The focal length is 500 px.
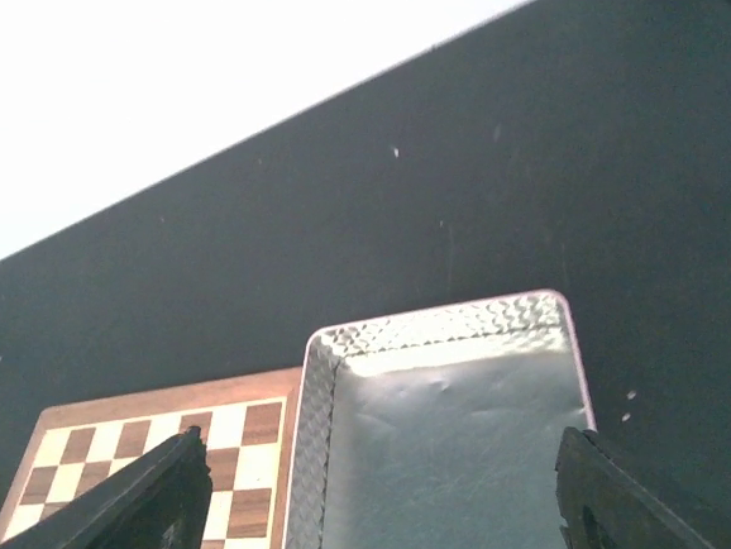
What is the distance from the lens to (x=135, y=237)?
0.598 meters

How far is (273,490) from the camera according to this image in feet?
1.033

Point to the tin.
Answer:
[449,450]

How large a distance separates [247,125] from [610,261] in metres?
0.478

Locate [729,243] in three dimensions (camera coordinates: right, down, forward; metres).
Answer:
(0.229, -0.020, 0.308)

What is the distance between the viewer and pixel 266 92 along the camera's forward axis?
0.609m

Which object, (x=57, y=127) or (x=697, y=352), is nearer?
(x=697, y=352)

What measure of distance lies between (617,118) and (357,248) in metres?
0.238

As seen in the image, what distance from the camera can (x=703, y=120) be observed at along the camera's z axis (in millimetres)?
365

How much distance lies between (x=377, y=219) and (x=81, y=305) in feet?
1.206

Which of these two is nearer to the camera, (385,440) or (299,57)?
(385,440)

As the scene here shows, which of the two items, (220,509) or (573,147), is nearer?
(220,509)

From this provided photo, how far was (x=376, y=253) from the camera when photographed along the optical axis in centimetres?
42.4

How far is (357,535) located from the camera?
29.9cm

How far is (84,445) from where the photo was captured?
1.331 ft

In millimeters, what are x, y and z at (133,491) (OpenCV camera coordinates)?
(-32, 30, 68)

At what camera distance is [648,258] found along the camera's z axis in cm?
32.4

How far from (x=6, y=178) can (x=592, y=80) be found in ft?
2.320
